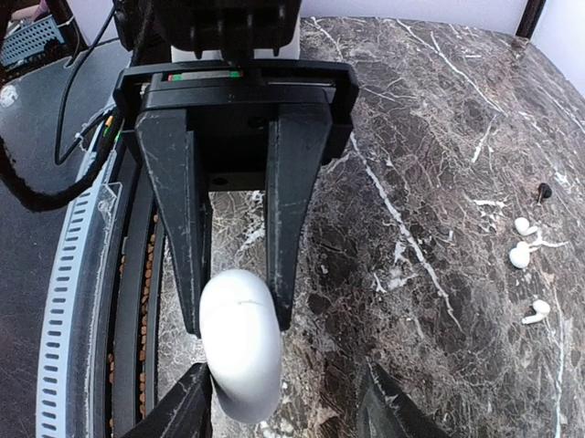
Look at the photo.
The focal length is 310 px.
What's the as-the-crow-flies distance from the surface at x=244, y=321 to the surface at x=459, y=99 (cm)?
approximately 41.1 centimeters
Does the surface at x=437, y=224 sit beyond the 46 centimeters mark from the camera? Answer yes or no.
no
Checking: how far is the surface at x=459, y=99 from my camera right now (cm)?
approximately 35.3 centimeters
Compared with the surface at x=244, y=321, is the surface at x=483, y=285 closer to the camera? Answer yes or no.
no
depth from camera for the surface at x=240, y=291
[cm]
approximately 9.0 centimeters
